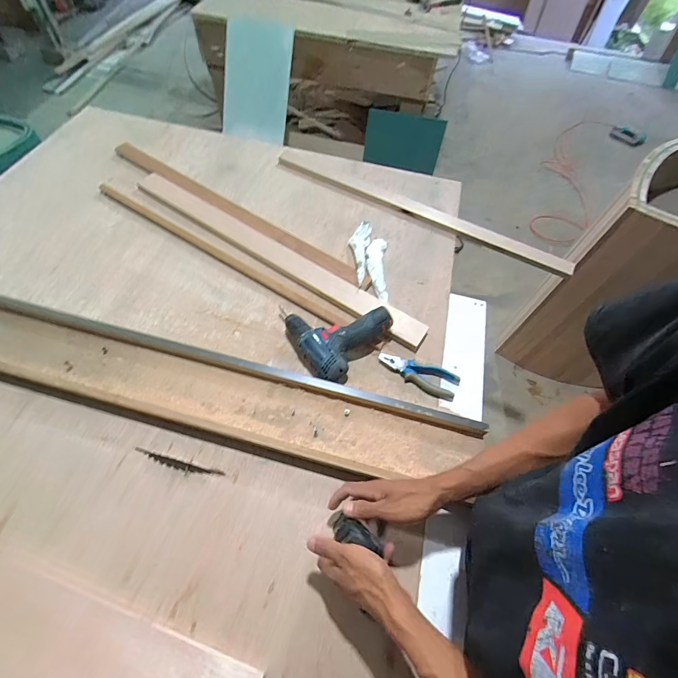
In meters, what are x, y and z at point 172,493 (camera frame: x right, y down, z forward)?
(-0.267, 0.248, 0.566)

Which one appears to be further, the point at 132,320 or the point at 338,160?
the point at 338,160

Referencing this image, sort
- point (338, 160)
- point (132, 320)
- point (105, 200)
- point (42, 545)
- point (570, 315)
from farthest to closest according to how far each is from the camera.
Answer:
point (570, 315) > point (338, 160) > point (105, 200) > point (132, 320) > point (42, 545)

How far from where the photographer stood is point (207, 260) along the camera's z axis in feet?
2.72

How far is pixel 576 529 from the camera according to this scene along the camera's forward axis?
0.25m

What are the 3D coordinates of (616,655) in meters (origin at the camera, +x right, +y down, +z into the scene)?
(0.149, 0.170, 0.190)

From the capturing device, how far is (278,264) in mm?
811

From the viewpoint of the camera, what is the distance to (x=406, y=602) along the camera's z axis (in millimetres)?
383

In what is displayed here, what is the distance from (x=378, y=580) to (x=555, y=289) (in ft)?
4.03

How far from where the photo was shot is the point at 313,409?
25.26 inches

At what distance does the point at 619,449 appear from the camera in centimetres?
26.2

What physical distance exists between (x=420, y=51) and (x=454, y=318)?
4.138 feet

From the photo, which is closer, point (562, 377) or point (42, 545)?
point (42, 545)

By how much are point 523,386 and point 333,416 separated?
1218mm

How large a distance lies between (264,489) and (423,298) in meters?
0.51

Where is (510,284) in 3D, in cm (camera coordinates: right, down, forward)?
(90.3, -28.4, 185.3)

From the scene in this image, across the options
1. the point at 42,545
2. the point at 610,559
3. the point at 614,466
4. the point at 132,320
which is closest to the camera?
the point at 610,559

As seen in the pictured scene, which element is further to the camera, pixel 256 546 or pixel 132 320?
pixel 132 320

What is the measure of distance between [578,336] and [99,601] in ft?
5.26

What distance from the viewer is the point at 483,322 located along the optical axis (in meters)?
0.80

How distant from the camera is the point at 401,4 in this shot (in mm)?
1586

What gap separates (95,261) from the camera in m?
0.82

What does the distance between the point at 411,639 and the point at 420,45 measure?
1.85 m
